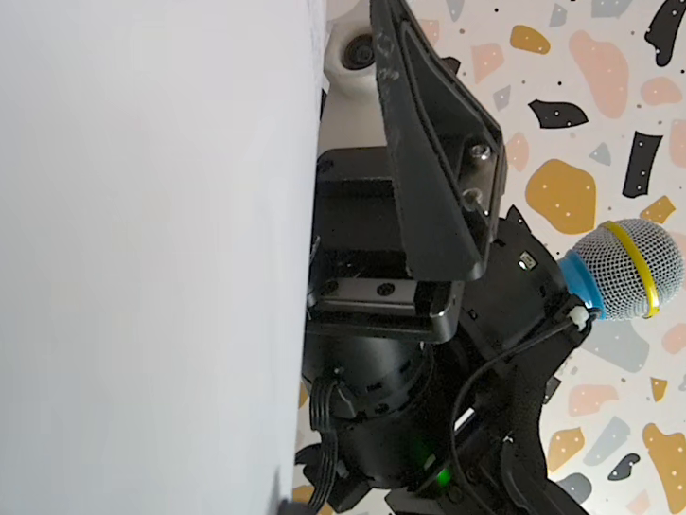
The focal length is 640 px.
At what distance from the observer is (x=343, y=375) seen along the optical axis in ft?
0.80

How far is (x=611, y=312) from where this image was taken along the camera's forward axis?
36.3 centimetres

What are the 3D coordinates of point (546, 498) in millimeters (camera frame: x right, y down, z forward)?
(76, 85, 265)

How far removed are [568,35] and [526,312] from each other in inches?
12.91

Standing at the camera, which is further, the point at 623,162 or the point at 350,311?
the point at 623,162

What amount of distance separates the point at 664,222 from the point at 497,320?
357 millimetres

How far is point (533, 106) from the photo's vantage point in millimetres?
540

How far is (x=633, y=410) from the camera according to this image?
59.5 cm

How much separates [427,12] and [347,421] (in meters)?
0.36

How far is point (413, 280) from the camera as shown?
0.21 meters

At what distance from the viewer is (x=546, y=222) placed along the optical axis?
1.829ft

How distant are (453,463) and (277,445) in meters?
0.18

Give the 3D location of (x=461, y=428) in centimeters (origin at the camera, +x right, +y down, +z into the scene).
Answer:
(4.8, 6.6, 28.5)

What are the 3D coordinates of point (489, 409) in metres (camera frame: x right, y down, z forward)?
(0.060, 0.059, 0.286)

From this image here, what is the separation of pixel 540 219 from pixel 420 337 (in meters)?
0.38

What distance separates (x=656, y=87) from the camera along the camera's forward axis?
0.55 m

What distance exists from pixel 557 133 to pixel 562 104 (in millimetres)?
23

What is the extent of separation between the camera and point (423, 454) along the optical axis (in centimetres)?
27.7

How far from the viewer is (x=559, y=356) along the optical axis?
0.974ft
